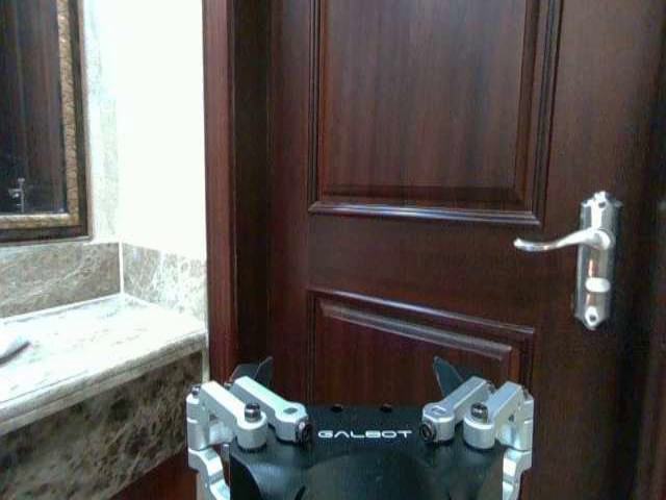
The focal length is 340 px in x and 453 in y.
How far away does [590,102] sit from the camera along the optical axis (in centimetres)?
47.1

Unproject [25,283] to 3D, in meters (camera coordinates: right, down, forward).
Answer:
(-0.706, 0.052, 0.765)

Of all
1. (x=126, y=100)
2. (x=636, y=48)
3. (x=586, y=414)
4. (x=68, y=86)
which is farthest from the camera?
(x=126, y=100)

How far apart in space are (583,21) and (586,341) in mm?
338

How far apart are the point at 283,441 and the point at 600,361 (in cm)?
53.8

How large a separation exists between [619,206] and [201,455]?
55.2 centimetres

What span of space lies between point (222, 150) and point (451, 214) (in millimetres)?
462

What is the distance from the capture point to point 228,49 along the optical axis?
26.72 inches

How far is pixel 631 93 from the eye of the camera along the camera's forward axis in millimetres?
446

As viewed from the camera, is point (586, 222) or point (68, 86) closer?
point (586, 222)

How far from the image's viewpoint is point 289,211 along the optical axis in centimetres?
76.4

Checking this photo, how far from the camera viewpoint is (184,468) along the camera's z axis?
2.604ft

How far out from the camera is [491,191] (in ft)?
1.796

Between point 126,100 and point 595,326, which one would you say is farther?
point 126,100

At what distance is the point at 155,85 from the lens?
84.6 centimetres

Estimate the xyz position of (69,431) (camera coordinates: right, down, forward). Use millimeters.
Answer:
(-446, 223, 561)

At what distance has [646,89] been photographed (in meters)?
0.436

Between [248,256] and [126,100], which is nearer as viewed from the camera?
[248,256]

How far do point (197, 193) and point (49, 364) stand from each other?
0.361 meters

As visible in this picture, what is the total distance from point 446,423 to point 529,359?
493 millimetres

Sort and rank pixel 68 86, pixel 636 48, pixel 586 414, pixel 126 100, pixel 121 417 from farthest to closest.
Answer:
pixel 126 100 > pixel 68 86 > pixel 121 417 > pixel 586 414 > pixel 636 48

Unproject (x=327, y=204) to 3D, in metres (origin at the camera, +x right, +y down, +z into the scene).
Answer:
(-0.019, -0.078, 0.713)

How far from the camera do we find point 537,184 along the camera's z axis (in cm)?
51.2
